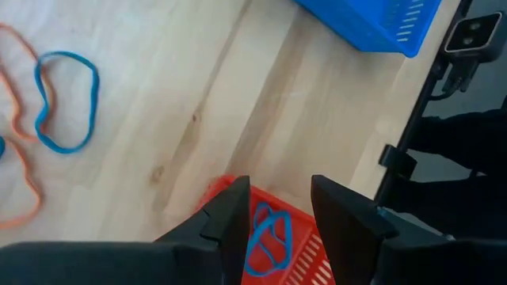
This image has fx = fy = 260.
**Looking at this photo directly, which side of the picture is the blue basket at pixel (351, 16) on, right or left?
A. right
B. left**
A.

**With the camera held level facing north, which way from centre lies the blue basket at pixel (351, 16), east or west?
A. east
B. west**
A.

